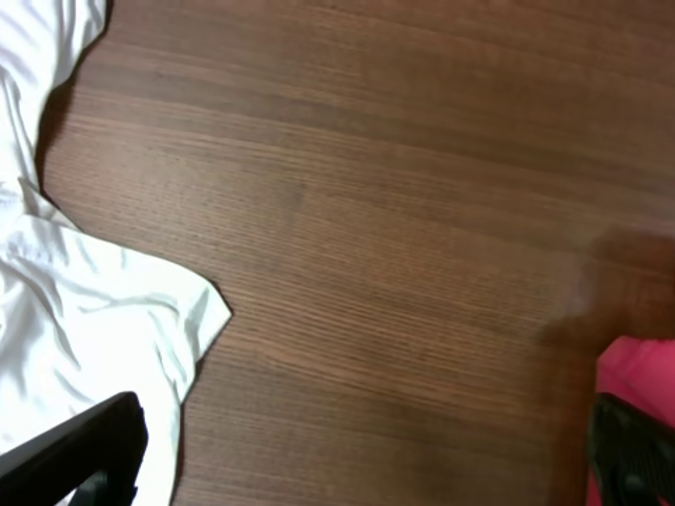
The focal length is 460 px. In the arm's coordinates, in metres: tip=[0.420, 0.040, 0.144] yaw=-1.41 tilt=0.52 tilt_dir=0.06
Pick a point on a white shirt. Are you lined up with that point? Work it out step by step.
White shirt: pixel (16, 281)
Where the gripper would land: (351, 331)
Error right in the picture ≈ -0.164 m
Error up in the picture ≈ 0.026 m
Picture right, in the arm's axes = (cos(yaw), sin(yaw)) = (cos(-1.41), sin(-1.41)) = (0.160, -0.987)
Picture up, in the arm's axes = (-sin(yaw), cos(yaw)) = (0.987, 0.160)
Move = error right × picture right + error up × picture up = -0.164 × (0.160, -0.987) + 0.026 × (0.987, 0.160) = (-0.001, 0.166) m
Target = tip + move = (0.420, 0.040) + (-0.001, 0.166) = (0.419, 0.206) m
Distance to move = √((-0.001)² + 0.166²) = 0.166 m
Lined up (within 0.02 m)? 0.166 ≥ 0.02, so no
